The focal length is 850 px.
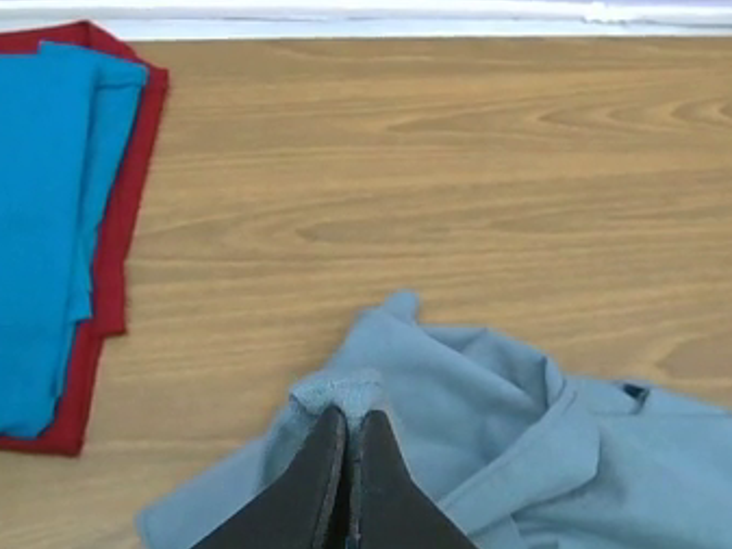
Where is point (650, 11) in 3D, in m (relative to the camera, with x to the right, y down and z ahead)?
(0.198, -0.182, 0.594)

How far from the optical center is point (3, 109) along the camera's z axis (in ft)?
1.544

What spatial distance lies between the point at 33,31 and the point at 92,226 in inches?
5.67

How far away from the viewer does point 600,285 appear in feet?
1.638

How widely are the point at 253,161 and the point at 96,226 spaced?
0.101 meters

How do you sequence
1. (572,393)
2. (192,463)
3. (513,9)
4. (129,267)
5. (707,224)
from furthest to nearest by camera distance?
1. (513,9)
2. (707,224)
3. (129,267)
4. (192,463)
5. (572,393)

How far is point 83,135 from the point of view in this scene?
469mm

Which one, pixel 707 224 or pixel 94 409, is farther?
pixel 707 224

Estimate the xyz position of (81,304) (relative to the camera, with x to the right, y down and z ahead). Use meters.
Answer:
(-0.146, 0.016, 0.441)

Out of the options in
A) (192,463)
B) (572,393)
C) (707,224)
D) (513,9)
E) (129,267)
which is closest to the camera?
(572,393)

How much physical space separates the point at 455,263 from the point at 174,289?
0.159 meters

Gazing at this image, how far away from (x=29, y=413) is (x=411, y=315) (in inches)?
7.94

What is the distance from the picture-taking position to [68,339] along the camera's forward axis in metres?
0.436

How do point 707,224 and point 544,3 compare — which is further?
point 544,3

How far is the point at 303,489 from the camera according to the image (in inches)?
4.07

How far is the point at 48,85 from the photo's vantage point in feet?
1.568

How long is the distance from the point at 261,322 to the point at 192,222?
0.073 meters

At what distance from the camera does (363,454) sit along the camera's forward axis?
11.8 cm

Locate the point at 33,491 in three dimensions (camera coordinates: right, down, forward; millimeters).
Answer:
(-164, 108, 419)

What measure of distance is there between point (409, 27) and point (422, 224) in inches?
5.79

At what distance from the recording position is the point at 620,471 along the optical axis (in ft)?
1.280

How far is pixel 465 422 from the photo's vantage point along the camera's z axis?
1.360ft

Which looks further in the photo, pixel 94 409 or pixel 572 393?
pixel 94 409
